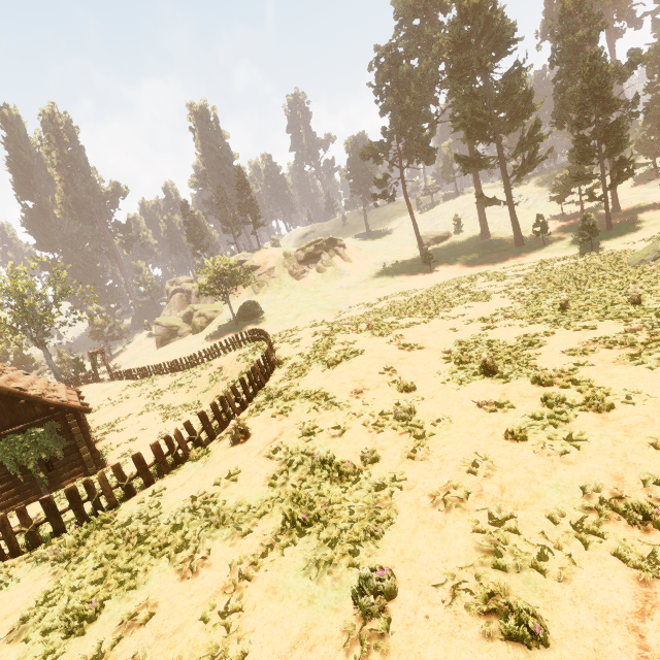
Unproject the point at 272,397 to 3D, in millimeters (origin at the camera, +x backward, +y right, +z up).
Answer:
(-13383, -2321, -2739)

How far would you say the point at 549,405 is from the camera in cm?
866

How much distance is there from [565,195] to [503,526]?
57.9 meters

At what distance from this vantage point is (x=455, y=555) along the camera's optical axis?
221 inches

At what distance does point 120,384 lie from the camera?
34688mm

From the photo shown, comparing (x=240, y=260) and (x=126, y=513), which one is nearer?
(x=126, y=513)

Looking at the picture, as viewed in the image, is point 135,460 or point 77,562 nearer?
point 77,562

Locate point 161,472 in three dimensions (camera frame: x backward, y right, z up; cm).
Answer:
(-1156, -591, -500)

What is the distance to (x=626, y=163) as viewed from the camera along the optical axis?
3092 cm

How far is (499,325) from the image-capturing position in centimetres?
1722

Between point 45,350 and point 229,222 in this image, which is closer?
point 45,350

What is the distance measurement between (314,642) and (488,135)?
49.5 meters

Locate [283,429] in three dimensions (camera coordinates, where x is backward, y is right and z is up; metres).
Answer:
(-11.13, -1.58, -3.36)

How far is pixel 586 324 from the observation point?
13664 millimetres

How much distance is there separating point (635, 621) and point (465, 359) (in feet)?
31.9

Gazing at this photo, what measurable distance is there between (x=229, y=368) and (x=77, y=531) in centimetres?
1554

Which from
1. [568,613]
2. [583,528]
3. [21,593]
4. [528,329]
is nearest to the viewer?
[568,613]

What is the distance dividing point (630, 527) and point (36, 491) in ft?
72.3

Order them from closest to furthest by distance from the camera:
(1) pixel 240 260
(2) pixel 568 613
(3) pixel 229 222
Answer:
(2) pixel 568 613 → (1) pixel 240 260 → (3) pixel 229 222

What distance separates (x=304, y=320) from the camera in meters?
41.6

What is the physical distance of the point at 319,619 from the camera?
526cm

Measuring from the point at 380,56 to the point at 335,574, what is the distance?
58.3 m

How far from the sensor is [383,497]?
24.4 ft
